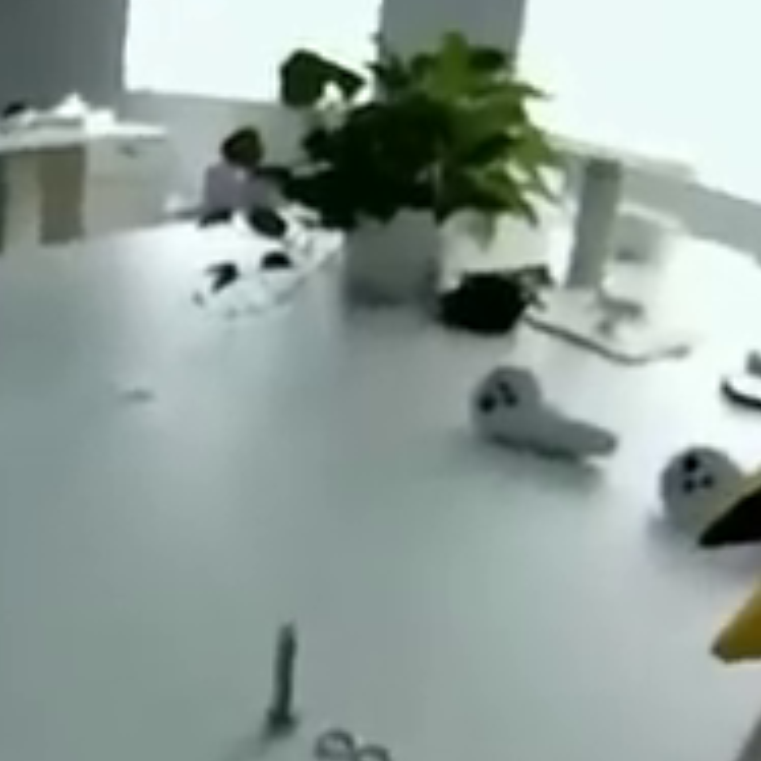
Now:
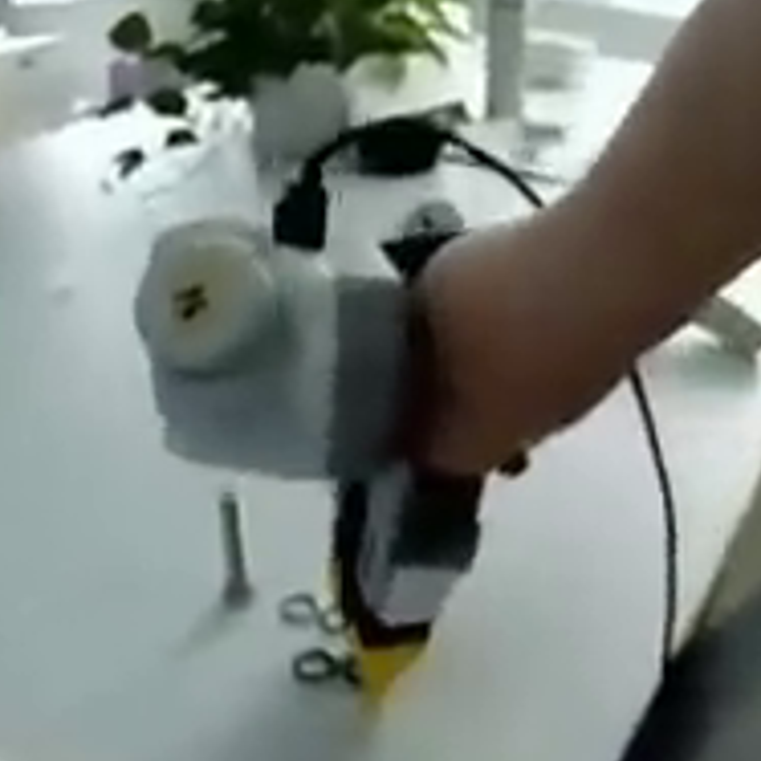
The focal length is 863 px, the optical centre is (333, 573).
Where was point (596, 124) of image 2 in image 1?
[675, 305]
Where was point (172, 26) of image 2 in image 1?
[283, 148]
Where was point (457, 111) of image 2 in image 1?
[542, 275]
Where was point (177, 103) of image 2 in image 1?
[275, 225]
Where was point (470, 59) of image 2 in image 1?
[559, 223]
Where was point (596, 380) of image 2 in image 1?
moved
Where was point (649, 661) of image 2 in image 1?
out of view
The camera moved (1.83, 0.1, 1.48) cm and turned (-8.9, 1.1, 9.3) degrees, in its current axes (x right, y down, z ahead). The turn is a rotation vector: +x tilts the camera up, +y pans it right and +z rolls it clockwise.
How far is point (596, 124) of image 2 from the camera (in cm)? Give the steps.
In image 1: (675, 305)
Lens distortion: too large to triangulate
Depth by eye ≈ 112.3 cm
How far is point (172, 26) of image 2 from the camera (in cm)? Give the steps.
In image 1: (283, 148)
Lens distortion: too large to triangulate
Depth by eye ≈ 287.4 cm
